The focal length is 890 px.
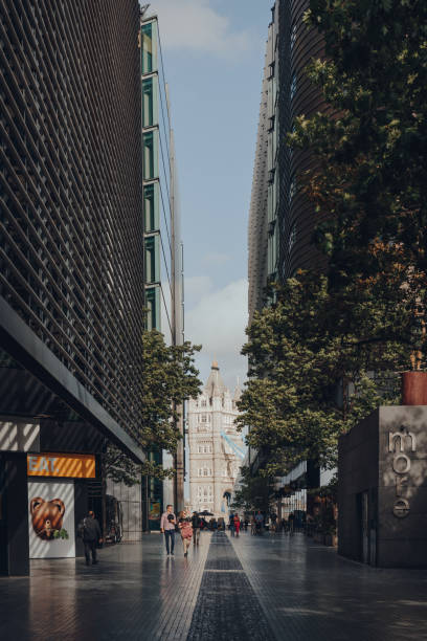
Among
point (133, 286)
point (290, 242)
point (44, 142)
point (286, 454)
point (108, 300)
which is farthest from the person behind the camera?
point (290, 242)

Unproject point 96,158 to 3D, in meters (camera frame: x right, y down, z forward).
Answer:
(-3.08, -4.26, 23.56)

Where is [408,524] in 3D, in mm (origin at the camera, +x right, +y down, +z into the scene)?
(4592, 4788, 21016)

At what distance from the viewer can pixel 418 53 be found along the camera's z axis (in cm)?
1136

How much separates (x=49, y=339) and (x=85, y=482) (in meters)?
13.0

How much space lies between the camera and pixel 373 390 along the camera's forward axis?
3225cm

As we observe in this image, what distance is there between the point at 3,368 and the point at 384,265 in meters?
7.65

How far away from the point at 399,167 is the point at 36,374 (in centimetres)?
783

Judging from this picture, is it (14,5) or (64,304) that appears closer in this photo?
(14,5)

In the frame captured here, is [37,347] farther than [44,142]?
No

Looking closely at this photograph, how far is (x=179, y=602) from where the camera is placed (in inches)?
548

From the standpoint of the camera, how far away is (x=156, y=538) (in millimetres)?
49156

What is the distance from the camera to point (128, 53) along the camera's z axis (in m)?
36.1

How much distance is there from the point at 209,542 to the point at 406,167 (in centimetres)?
3786

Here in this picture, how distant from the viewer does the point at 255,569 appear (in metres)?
21.9

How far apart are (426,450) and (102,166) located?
451 inches

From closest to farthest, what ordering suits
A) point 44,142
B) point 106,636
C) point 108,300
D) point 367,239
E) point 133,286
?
1. point 106,636
2. point 367,239
3. point 44,142
4. point 108,300
5. point 133,286

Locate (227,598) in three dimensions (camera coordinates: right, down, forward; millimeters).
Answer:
(232, 4563, 14672)

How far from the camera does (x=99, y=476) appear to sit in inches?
1350

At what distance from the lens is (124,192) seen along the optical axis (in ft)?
104

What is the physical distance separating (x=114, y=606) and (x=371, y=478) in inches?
417

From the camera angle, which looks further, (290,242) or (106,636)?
(290,242)

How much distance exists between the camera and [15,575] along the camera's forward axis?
63.4ft
